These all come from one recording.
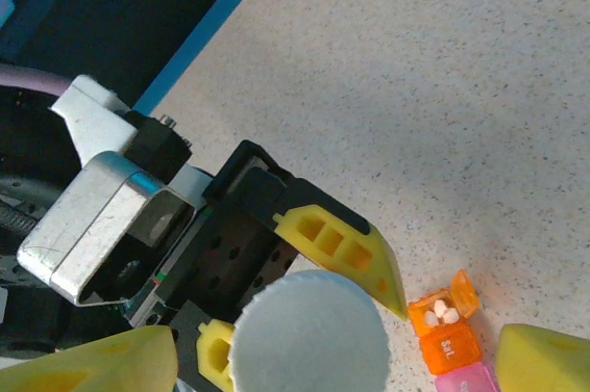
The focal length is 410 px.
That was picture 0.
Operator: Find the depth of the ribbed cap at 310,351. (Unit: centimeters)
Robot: 10.1
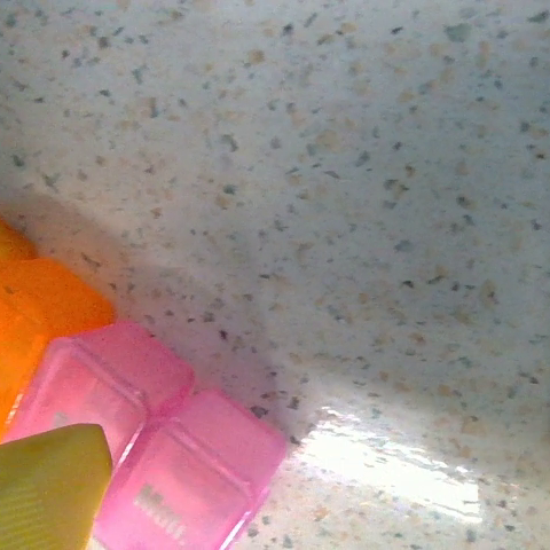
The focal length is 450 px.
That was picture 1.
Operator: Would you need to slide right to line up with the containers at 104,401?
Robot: No.
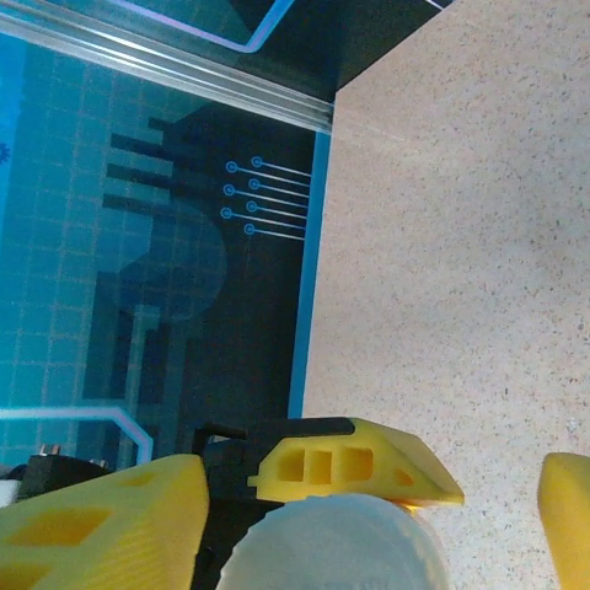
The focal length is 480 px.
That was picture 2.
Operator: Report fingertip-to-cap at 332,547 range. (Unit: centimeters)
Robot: 1.4
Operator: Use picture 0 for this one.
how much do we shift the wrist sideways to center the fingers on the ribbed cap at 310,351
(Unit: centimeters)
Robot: 0.6 to the left
